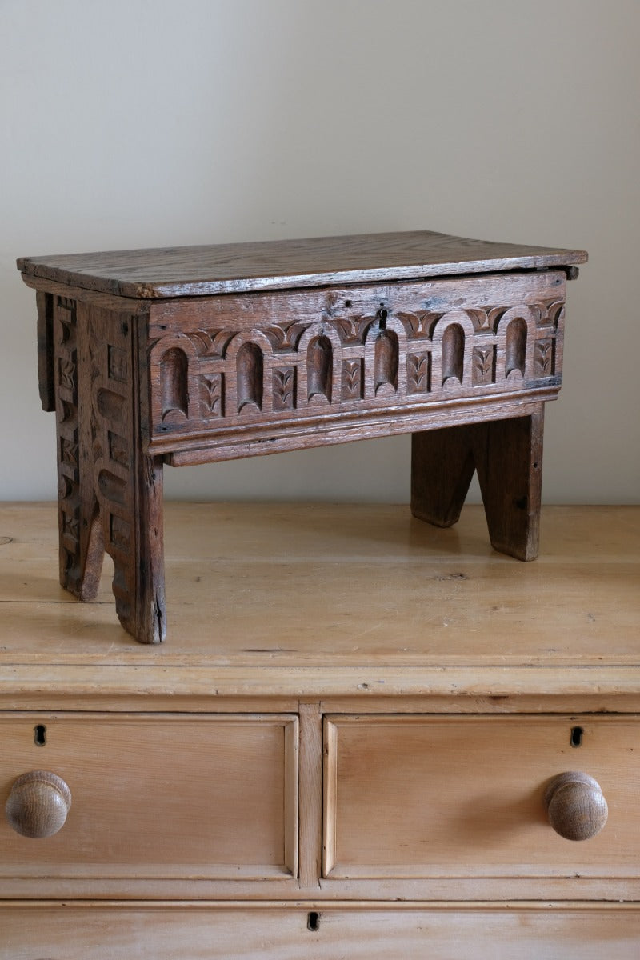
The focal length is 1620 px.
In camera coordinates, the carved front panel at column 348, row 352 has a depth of 5 feet.
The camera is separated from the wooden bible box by 5 feet.
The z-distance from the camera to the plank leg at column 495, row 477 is 5 feet.
